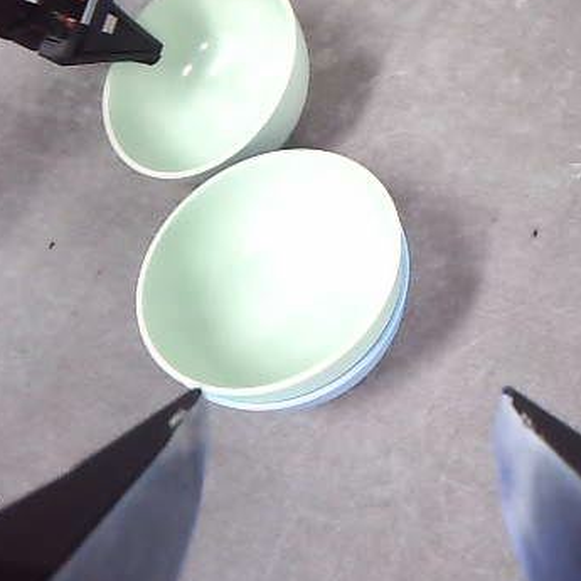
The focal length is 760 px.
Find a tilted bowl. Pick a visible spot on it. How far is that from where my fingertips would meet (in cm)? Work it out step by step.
Where the fingertips would meet: at (359, 444), depth ≈ 12.3 cm
Tilted bowl: at (214, 63), depth ≈ 50.4 cm
Ahead = object depth - fingertip depth = 50.4 - 12.3 = 38.1 cm
Right of the fingertips ≈ -9.3 cm
Down from the fingertips ≈ -16.2 cm
Straight-line distance = sqrt(ahead^2 + right^2 + down^2) = sqrt(38.1^2 + (-9.3)^2 + (-16.2)^2) = 42.4 cm
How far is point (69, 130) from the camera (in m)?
0.528
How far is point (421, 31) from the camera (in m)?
0.498
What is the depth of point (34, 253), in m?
0.487
